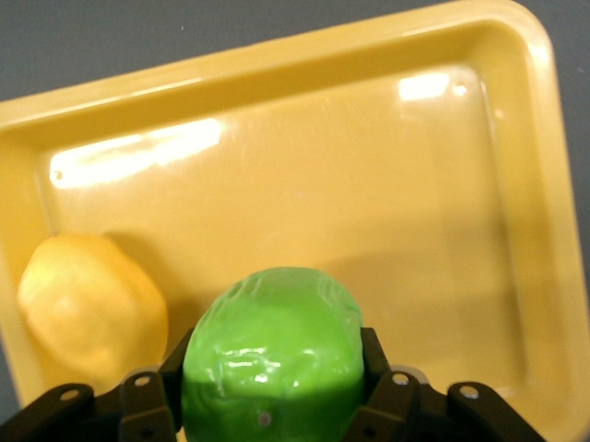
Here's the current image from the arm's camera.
The difference in camera distance, the potato at column 93, row 305 minus the apple at column 272, row 345, is 76mm.
Measured from the camera, the tray at column 369, row 203 is 222mm away.
From where the picture was taken, the point at column 454, row 270 is about 226mm away.
Going straight from the tray at column 369, row 203 to the point at column 287, row 81 covers 88mm.
The point at column 491, row 404 has a depth from the camera of 98mm.
A string stretched from the apple at column 272, row 345 to the potato at column 93, row 305 would measure 125mm.
The image puts the point at column 501, row 187 at a depth of 219mm.
The range from the camera to the point at column 447, row 32 is 195mm.
